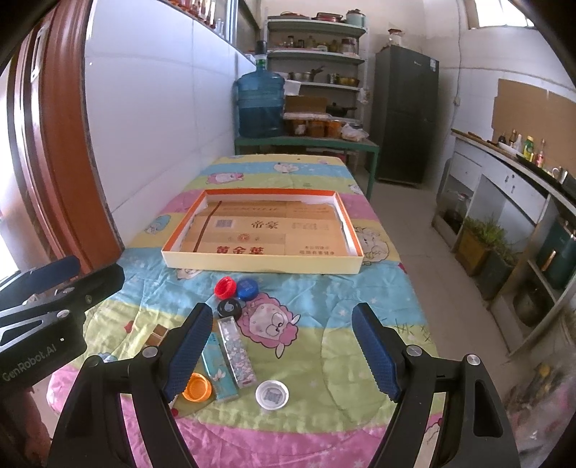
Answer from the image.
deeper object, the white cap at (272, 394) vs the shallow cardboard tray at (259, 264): the shallow cardboard tray
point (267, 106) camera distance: 104.2 centimetres
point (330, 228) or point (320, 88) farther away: point (320, 88)
